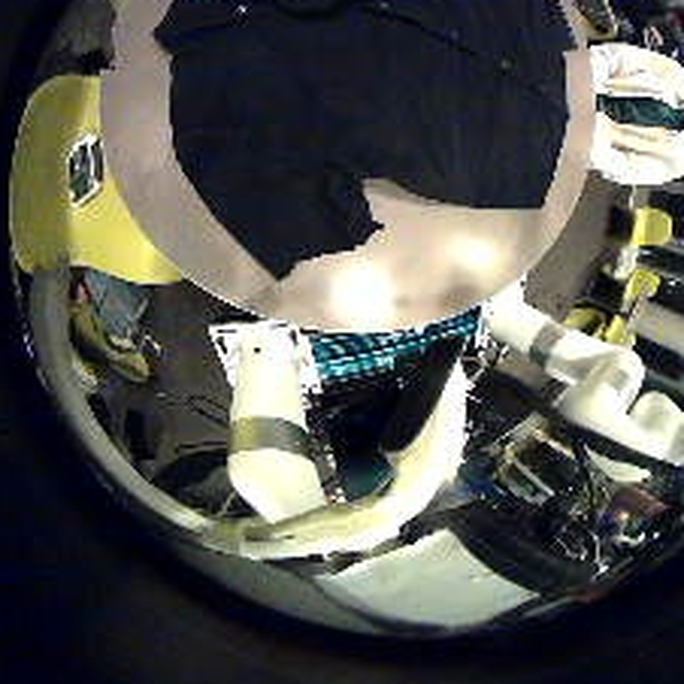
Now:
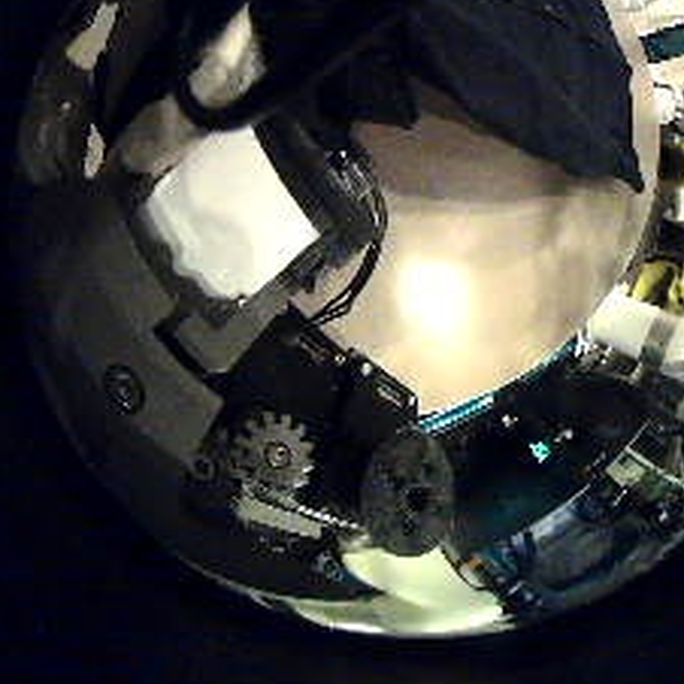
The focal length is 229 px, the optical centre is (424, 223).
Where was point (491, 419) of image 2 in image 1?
[387, 378]
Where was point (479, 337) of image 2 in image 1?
[381, 273]
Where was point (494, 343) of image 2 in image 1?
[392, 283]
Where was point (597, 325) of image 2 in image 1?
[494, 321]
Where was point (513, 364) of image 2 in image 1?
[405, 311]
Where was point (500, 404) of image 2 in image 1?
[397, 366]
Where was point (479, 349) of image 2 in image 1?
[380, 284]
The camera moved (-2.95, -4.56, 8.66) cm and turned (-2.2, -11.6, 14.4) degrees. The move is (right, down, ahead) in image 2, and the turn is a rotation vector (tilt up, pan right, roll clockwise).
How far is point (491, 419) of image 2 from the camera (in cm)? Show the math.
In image 1: (387, 378)
Lens distortion: too large to triangulate
Depth ~ 28.1 cm
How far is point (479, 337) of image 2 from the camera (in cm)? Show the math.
In image 1: (381, 273)
Lens distortion: too large to triangulate
Depth ~ 18.1 cm
